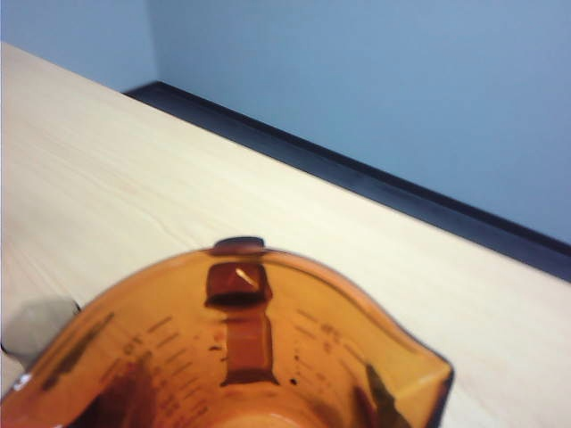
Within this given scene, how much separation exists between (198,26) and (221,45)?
0.602 ft

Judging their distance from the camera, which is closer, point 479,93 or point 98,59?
point 479,93

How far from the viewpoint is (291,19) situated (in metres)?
1.839

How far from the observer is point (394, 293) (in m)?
0.445

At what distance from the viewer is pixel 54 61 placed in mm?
2163

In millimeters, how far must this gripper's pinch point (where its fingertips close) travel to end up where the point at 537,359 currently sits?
394

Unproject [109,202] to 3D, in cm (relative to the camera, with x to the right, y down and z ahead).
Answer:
(-24.5, -1.3, 55.0)

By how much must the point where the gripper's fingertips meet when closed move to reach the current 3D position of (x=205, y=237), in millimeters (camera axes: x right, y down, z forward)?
(-97, -6, 408)

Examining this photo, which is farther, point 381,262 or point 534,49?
point 534,49

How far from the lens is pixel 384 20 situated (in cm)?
155.8

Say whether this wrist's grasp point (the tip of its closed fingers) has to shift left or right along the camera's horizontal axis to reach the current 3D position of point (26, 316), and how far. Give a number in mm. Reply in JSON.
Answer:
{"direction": "left", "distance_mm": 209}

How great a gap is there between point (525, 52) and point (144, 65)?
2179 millimetres

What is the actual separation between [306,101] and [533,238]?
1173mm

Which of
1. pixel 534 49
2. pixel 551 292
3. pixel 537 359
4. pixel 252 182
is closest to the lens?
pixel 537 359

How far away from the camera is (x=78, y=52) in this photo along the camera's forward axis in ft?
7.349

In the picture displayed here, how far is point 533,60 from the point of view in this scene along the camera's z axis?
129.5 cm

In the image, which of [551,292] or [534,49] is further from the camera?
[534,49]

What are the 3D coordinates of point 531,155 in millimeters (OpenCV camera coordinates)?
(856, -203, 1451)

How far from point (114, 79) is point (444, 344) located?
102.38 inches

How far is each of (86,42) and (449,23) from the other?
74.59 inches

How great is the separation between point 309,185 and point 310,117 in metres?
1.525

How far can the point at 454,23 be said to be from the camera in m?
1.395

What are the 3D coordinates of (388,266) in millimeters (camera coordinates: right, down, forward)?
(115, 63, 478)

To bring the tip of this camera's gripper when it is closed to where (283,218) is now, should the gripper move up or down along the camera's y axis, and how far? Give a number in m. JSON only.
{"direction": "up", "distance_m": 0.030}

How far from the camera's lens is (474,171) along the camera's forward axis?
5.344 feet

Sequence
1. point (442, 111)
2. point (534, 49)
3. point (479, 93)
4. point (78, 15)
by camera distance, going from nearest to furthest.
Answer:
1. point (534, 49)
2. point (479, 93)
3. point (442, 111)
4. point (78, 15)

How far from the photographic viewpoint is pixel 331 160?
215.2 centimetres
